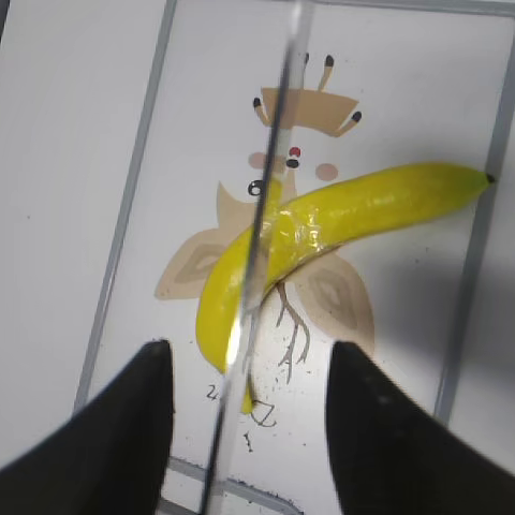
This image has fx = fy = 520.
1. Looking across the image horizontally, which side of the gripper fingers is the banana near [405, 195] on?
right
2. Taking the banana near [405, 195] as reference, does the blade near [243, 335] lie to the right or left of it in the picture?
left
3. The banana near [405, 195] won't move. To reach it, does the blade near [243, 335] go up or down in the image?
up
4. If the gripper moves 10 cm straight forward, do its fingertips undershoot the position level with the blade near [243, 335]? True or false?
true
